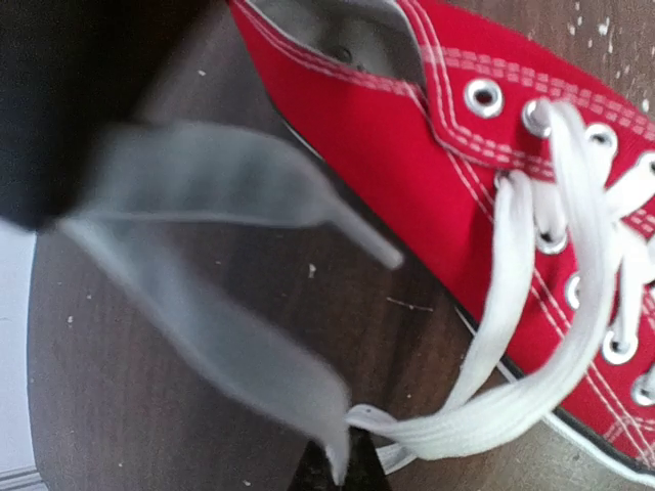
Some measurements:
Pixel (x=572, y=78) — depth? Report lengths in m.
0.063 metres

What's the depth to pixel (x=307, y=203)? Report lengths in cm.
15.0 centimetres

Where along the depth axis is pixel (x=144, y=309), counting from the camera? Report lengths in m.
0.198 metres

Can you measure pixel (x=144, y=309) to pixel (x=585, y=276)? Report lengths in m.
0.227 metres

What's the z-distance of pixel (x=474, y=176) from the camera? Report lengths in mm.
75 millimetres

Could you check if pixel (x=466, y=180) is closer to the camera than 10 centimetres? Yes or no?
Yes

